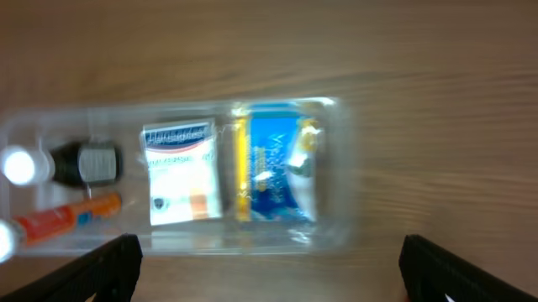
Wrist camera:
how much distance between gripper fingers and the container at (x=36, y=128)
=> Around 0.391 meters, I'd say.
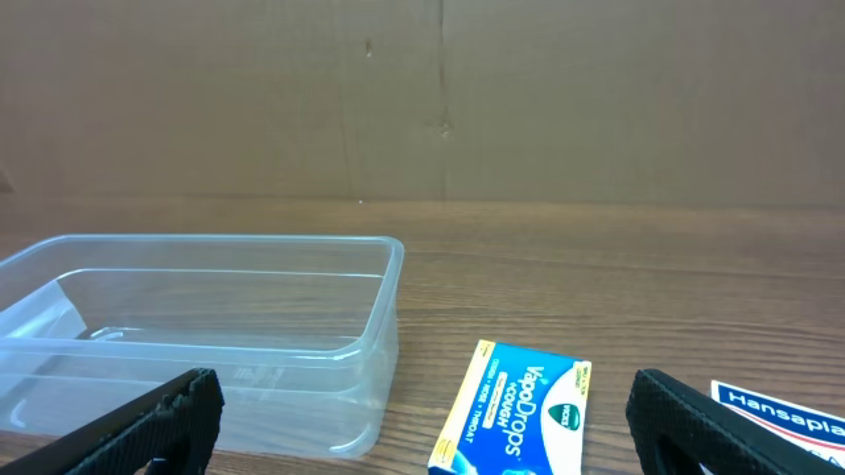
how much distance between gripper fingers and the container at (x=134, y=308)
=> Around 0.410 meters, I'd say.
